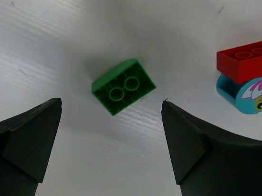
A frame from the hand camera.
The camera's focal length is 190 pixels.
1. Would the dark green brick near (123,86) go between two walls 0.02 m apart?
no
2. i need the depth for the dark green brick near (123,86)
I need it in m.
0.161 m
